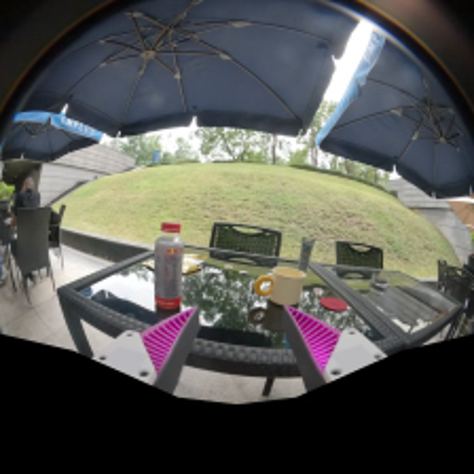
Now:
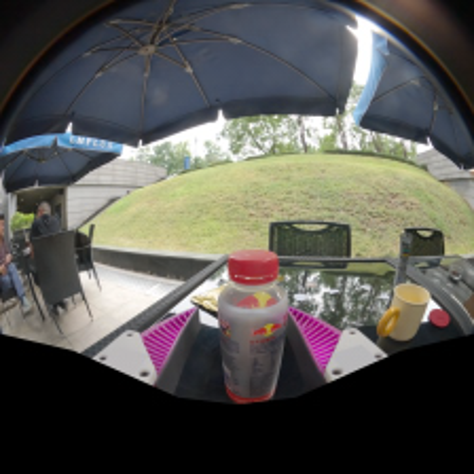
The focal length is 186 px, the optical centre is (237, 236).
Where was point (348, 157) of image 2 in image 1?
[313, 174]
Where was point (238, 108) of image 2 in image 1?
[210, 118]
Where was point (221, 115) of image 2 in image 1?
[194, 121]
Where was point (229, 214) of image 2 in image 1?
[186, 213]
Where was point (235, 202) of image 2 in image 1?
[194, 202]
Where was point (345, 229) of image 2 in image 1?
[277, 236]
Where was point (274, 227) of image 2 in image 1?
[216, 226]
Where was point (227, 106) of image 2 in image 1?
[201, 115]
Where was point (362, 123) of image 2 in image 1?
[322, 146]
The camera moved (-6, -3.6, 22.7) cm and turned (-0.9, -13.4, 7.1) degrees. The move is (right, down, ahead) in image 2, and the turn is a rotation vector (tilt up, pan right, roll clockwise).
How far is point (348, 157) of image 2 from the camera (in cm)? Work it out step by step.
Same point in image 1: (313, 174)
Lens distortion: too large to triangulate
Depth ≈ 413.1 cm
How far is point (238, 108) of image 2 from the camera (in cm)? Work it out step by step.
Same point in image 1: (210, 118)
Lens distortion: too large to triangulate
Depth ≈ 157.0 cm
